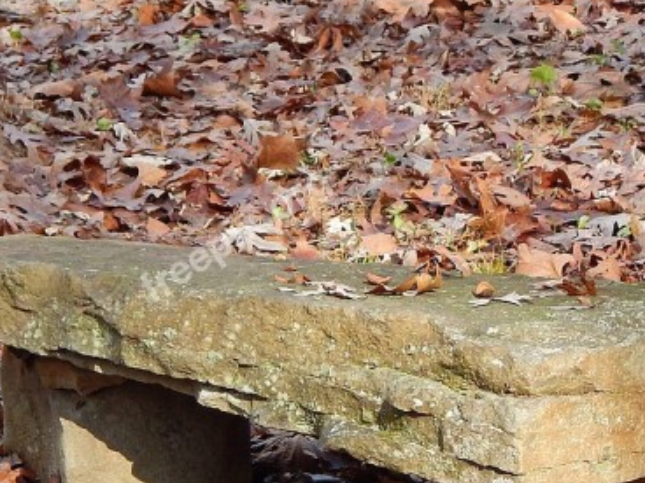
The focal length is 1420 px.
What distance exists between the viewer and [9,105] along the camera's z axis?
7.10 meters

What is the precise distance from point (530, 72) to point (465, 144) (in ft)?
2.34

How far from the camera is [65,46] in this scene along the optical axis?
770 cm

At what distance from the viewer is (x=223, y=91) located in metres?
7.14

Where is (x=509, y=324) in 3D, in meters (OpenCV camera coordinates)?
(0.43, 0.19, 3.26)

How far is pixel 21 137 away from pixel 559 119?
2537mm

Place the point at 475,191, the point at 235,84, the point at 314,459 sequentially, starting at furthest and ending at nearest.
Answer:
the point at 235,84 > the point at 475,191 > the point at 314,459

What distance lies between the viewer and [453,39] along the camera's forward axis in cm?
722

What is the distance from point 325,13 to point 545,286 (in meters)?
4.12

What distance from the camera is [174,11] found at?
7.93 m

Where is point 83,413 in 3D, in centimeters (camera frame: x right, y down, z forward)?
(-72, 52, 426)

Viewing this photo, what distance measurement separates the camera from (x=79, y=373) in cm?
421

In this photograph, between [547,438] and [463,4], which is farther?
[463,4]

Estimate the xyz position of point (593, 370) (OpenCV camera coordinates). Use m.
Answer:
(0.59, 0.28, 3.10)

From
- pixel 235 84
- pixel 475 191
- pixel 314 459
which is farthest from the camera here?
pixel 235 84

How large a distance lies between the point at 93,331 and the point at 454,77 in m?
3.41

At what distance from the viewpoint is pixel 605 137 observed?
6.28 meters

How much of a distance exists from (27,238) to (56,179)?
75.8 inches

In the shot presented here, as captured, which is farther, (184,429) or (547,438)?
(184,429)

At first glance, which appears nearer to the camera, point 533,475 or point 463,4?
point 533,475

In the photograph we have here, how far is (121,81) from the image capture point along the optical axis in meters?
7.27

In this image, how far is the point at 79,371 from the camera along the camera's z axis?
4206 mm

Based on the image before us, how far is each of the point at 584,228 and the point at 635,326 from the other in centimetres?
242
